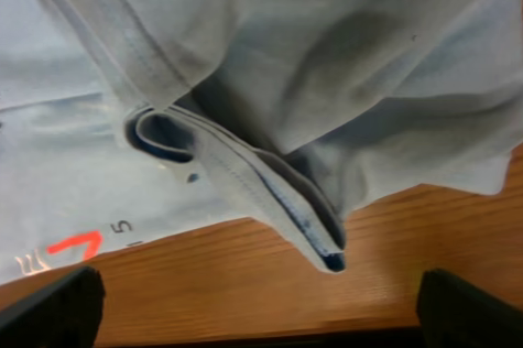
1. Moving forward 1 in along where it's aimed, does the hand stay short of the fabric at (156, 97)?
Yes.
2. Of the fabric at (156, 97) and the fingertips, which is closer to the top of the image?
The fabric at (156, 97).
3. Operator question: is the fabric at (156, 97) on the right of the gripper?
No.
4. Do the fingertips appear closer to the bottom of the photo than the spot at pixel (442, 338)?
No.
